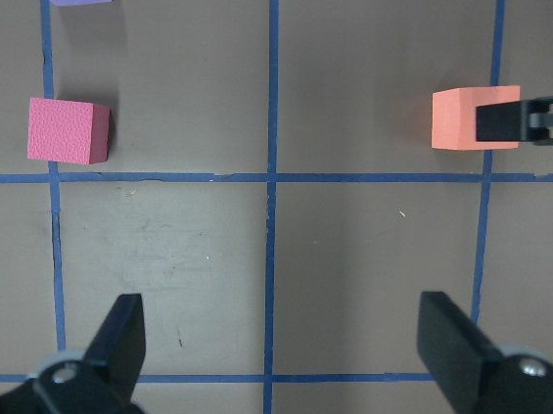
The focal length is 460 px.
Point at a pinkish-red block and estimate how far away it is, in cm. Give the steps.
Position in the image: (69, 130)
Edge pixels: (28, 128), (107, 135)
Apparent size = sqrt((107 - 28)^2 + (135 - 128)^2) = 79 px
True size ≈ 7.6 cm
Distance = focal length * true size / apparent size = 460 * 7.6 / 79 = 44.3 cm
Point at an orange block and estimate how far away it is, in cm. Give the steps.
Position in the image: (453, 130)
Edge pixels: (475, 87), (475, 149)
Apparent size = 149 - 87 = 62 px
True size ≈ 6.0 cm
Distance = focal length * true size / apparent size = 460 * 6.0 / 62 = 44.5 cm
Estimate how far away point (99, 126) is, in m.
0.463
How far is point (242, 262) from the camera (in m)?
0.521
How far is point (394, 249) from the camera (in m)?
0.523
